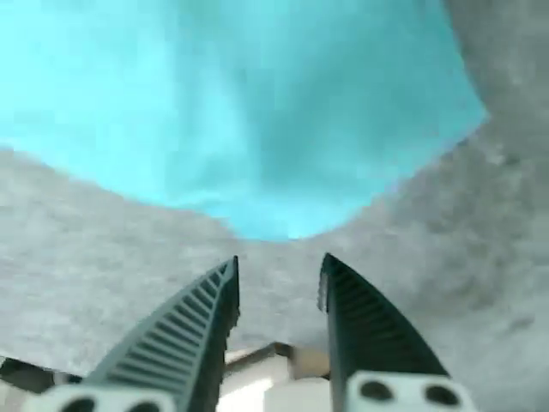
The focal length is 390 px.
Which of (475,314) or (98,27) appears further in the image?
(475,314)

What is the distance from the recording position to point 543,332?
250 millimetres

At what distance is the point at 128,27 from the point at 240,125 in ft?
0.175

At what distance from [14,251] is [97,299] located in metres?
0.047

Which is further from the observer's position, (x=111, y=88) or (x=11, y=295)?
(x=11, y=295)

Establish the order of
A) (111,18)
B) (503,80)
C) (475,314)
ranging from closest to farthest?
(111,18) < (503,80) < (475,314)

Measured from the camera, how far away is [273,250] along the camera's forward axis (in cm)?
19.7

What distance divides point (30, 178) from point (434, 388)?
17.2cm

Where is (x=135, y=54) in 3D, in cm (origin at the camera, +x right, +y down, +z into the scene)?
(-5.1, -5.7, 14.4)

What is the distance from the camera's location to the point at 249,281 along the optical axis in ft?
0.679

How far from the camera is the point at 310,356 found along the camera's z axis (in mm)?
250

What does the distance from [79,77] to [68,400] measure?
0.392ft

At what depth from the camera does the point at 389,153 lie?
0.172m

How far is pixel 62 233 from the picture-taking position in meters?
0.186

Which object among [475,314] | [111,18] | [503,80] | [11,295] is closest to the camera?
[111,18]

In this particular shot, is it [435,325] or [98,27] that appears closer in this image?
[98,27]

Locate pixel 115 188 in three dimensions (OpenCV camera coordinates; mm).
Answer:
(-71, -9, 174)

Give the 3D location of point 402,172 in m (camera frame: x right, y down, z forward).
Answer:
(0.060, -0.016, 0.178)

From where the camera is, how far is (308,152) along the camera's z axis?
161mm

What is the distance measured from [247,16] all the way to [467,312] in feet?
0.674

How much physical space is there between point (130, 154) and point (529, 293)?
23.3cm

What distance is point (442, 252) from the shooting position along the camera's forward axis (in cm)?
20.7

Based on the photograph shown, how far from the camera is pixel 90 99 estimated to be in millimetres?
152
